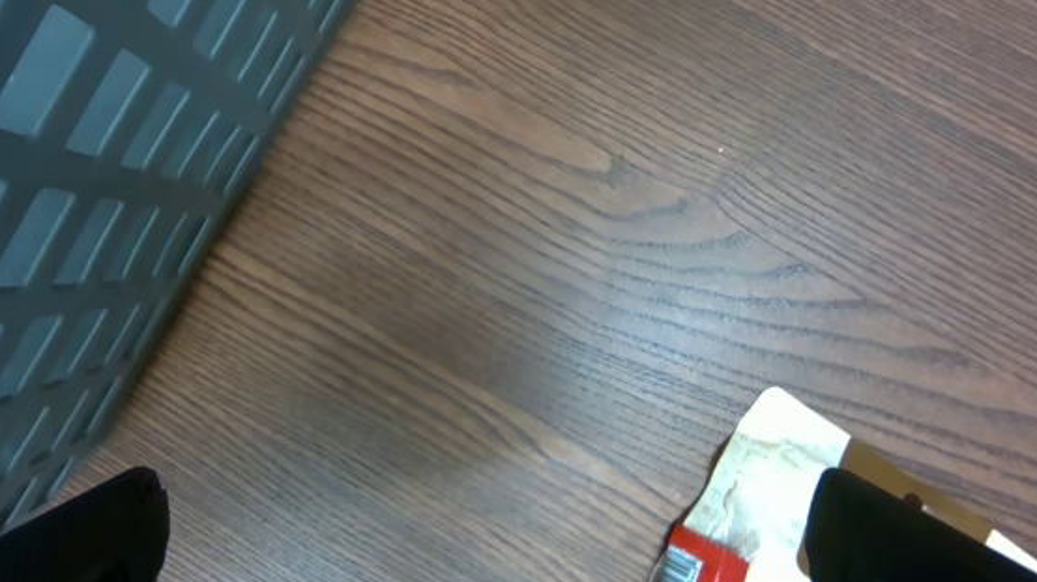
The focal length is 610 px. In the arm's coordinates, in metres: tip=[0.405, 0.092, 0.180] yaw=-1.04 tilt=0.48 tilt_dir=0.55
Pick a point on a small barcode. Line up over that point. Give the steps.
Small barcode: at (684, 566)
Spot straight below the gripper: (480, 372)
Error right in the image ≈ 0.089 m
Error up in the image ≈ -0.083 m
Image right, in the arm's axes = (cos(yaw), sin(yaw)) = (cos(-1.04), sin(-1.04)) = (0.506, -0.862)
Image up, in the arm's axes = (-sin(yaw), cos(yaw)) = (0.862, 0.506)
Move = error right · image right + error up · image up = 0.089 · (0.506, -0.862) + (-0.083) · (0.862, 0.506) = (-0.027, -0.119) m
Target = tip + move = (0.405, 0.092) + (-0.027, -0.119) = (0.378, -0.027) m
Length of the move = √((-0.027)² + (-0.119)²) = 0.122 m
Lined up before the move (within 0.02 m)? 0.122 ≥ 0.02, so no
